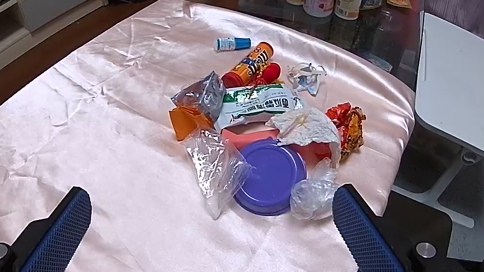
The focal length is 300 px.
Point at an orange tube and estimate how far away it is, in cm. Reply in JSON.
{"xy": [249, 65], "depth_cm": 39.3}
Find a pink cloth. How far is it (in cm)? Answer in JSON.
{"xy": [117, 180], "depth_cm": 30.7}
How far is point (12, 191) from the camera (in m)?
0.293
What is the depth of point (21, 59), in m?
1.259
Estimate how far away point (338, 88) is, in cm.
38.7
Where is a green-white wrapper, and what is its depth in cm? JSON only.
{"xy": [259, 106], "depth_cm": 34.3}
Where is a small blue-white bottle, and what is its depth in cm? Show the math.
Location: (231, 43)
Edges: (216, 44), (252, 43)
Size in the image = √((252 − 216)² + (44 − 43)²) = 36 px
Actual size ≈ 5.6 cm
Depth = focal length × actual size ÷ size in the image = 300 × 5.6 ÷ 36 = 46.7 cm
